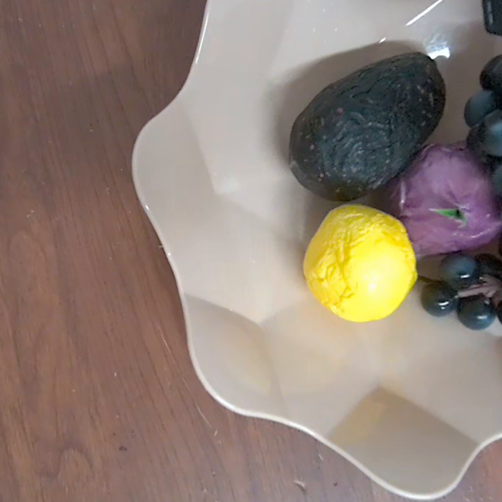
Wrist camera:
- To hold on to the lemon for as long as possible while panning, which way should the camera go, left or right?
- right
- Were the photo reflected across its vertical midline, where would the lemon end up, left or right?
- left
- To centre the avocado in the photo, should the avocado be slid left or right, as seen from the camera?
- left
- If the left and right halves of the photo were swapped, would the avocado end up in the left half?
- yes
